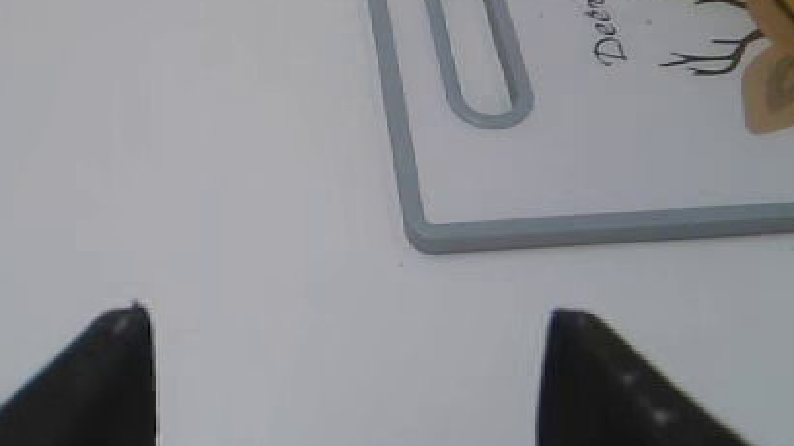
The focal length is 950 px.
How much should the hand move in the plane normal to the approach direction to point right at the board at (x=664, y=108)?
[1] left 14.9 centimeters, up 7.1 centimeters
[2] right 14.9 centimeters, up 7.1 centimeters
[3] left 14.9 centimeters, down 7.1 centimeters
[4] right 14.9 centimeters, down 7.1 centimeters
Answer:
4
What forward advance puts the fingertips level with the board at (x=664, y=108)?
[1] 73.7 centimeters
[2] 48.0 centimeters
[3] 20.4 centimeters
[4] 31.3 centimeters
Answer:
4
